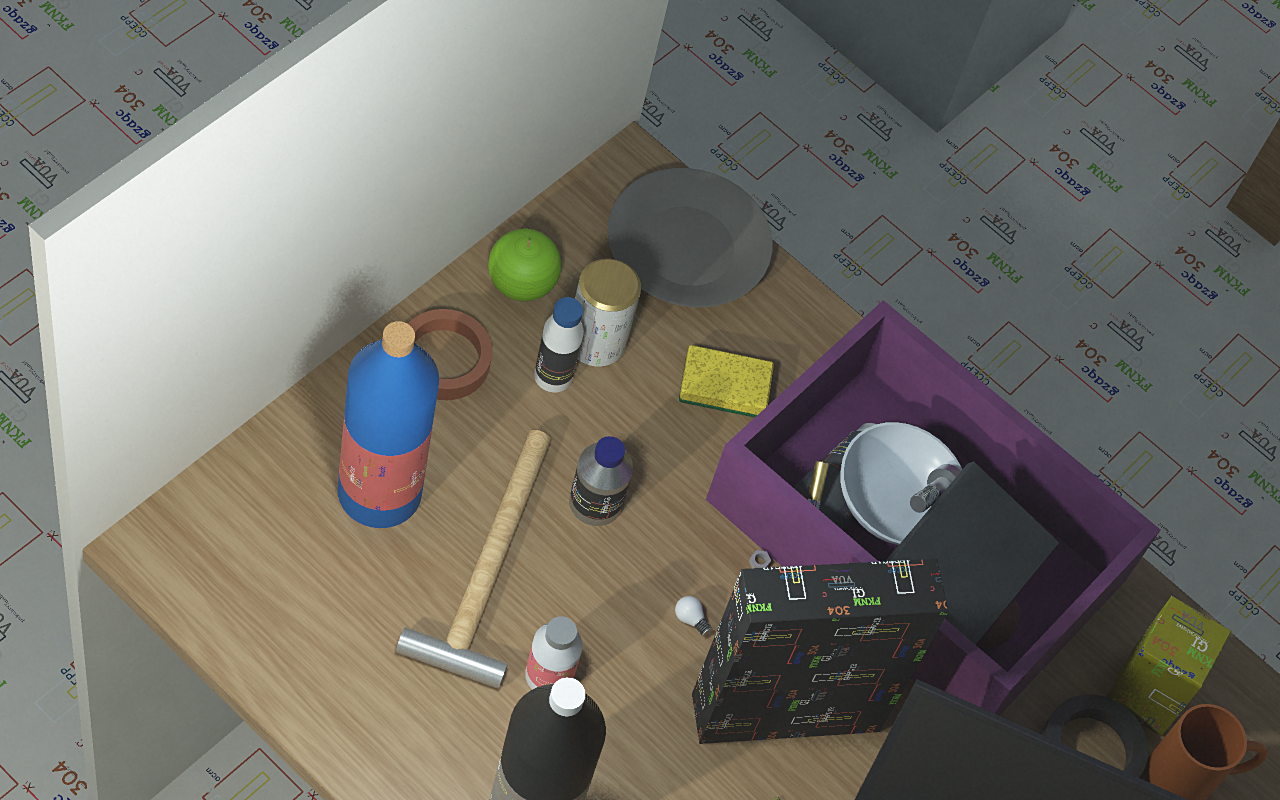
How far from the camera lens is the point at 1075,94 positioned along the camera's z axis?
4150mm

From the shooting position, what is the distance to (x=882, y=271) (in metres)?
3.919

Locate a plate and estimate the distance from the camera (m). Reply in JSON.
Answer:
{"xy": [690, 237], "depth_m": 2.901}

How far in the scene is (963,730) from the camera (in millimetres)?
2450

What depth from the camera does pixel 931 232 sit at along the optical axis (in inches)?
156.28

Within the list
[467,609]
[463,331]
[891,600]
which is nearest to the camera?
[891,600]

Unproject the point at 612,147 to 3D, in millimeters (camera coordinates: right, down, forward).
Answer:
(-32, -290, 2954)

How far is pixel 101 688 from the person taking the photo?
9.573ft

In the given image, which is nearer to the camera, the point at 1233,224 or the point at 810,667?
the point at 810,667

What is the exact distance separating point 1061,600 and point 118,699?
109.0cm

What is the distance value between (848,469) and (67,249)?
35.23 inches

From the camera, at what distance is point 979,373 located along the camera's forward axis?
12.634 ft

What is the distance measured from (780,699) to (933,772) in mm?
164

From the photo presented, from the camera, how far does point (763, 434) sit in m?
2.675

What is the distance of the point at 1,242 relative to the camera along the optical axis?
372.0 cm

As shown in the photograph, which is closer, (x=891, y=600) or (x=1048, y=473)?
(x=891, y=600)

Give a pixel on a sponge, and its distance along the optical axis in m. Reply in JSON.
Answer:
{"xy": [726, 381], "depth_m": 2.788}

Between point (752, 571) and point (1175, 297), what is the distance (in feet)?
5.845

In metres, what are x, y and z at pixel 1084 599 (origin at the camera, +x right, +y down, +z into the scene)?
(0.450, 0.202, 2.606)
